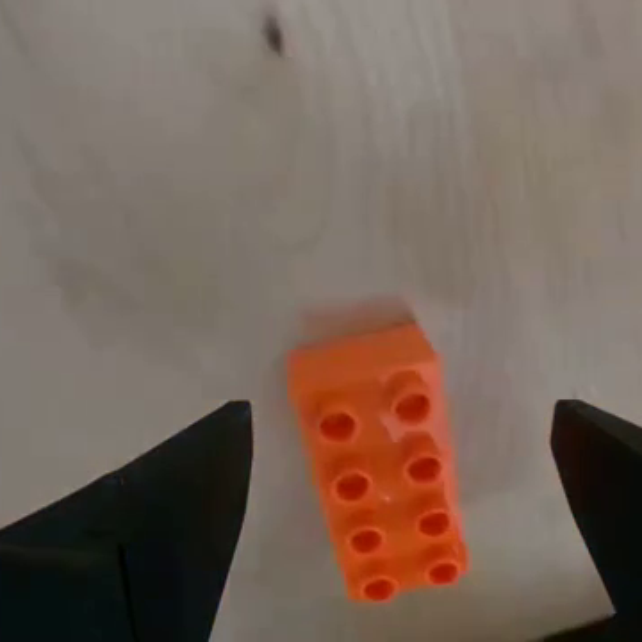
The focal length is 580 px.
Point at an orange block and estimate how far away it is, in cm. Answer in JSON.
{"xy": [366, 380], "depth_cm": 11.8}
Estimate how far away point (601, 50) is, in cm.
11.7
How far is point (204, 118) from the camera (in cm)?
11.1
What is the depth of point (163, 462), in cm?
7.7
